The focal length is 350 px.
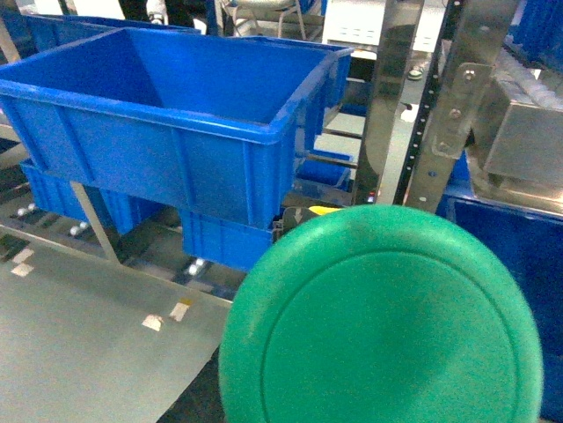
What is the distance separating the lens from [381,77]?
1.513ft

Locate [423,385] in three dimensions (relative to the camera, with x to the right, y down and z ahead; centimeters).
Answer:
(4.2, 5.2, 11.0)

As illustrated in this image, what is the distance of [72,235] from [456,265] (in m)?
1.30

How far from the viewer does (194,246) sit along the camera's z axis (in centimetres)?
104.8

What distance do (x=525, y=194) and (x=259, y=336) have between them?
0.41m

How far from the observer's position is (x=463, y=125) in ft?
1.63

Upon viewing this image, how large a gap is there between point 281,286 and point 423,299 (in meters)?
0.04

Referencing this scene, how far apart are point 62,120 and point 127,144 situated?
10.3 cm

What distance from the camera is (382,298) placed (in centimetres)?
11.0

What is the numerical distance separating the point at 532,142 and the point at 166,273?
3.064 feet

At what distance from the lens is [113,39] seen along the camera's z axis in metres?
0.74

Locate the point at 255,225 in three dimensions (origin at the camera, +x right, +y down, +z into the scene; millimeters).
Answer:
(-48, 10, 525)

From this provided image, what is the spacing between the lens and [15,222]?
117.5 centimetres

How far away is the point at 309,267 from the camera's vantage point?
0.351 ft

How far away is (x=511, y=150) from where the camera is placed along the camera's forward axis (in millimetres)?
357

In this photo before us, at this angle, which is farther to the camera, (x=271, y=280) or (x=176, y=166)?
(x=176, y=166)

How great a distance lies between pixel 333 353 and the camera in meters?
0.11

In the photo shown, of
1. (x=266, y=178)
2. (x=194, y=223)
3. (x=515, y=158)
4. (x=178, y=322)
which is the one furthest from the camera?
(x=178, y=322)

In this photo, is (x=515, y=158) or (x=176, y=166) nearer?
(x=515, y=158)

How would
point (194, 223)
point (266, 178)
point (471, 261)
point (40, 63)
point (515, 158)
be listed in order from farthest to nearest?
point (194, 223) → point (40, 63) → point (266, 178) → point (515, 158) → point (471, 261)

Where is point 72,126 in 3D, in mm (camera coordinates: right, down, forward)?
(-316, -135, 514)

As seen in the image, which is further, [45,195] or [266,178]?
[45,195]

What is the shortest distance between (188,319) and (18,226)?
2.104 feet
